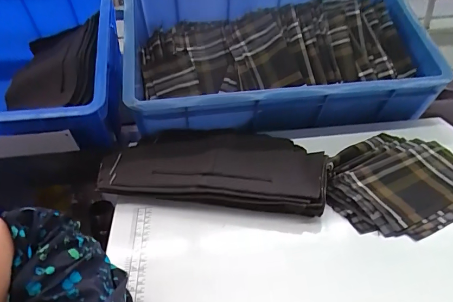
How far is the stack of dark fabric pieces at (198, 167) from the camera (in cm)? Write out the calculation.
Opposite edges: (105, 157), (327, 183)
Actual size ≈ 32.4 cm
Apparent size = √((327 − 105)² + (183 − 157)²) = 224 px
Focal length ≈ 360 px
Depth = focal length × actual size ÷ apparent size = 360 × 32.4 ÷ 224 = 52.1 cm
